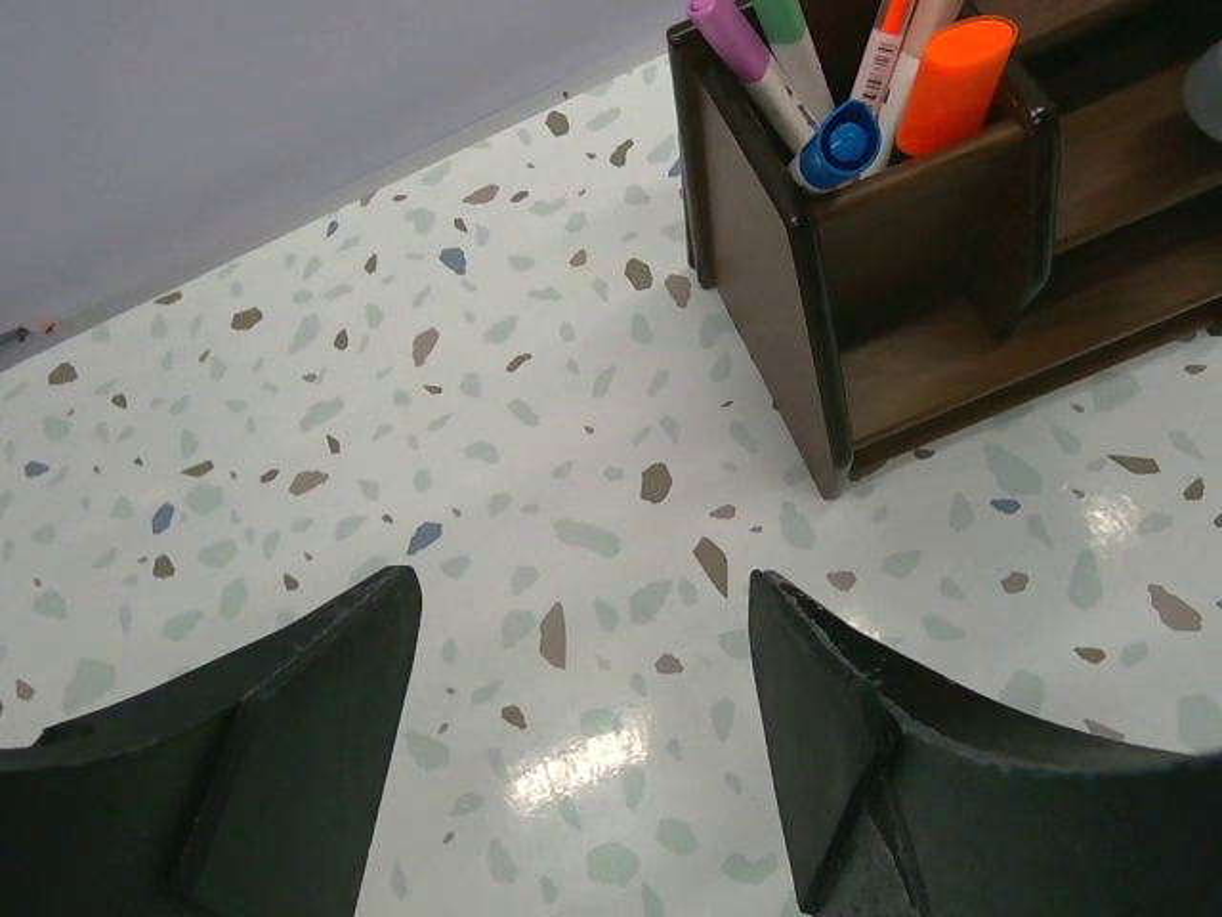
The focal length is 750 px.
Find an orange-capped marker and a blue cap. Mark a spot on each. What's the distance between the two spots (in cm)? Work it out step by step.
Orange-capped marker: pixel (965, 58), depth ≈ 19.9 cm
Blue cap: pixel (842, 148), depth ≈ 17.7 cm
Offset in the image plane ≈ 5.3 cm
Depth offset = 19.9 - 17.7 = 2.2 cm
Total distance = √(offset in the image plane² + depth offset²) = √(5.3² + 2.2²) = 5.7 cm
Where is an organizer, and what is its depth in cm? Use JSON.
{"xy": [905, 304], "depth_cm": 28.8}
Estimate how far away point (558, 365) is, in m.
0.366
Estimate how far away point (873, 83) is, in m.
0.234
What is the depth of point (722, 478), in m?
0.329
